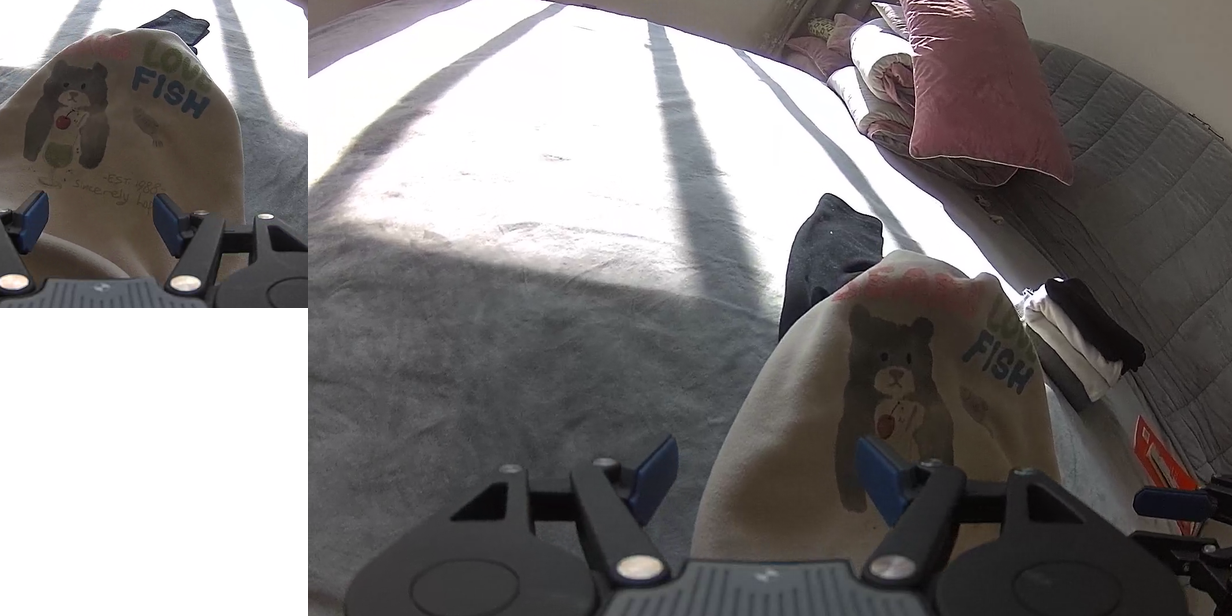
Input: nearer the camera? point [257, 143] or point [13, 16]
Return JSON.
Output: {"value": "point [257, 143]"}
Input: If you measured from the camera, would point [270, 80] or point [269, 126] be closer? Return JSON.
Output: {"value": "point [269, 126]"}
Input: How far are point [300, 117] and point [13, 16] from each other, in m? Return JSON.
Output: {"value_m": 0.555}
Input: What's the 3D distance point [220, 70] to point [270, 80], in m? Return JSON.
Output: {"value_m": 0.085}
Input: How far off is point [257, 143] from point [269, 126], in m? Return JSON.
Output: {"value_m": 0.040}
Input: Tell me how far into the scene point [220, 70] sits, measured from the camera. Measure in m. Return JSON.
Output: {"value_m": 0.439}
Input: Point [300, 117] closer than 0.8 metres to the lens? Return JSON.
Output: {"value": true}
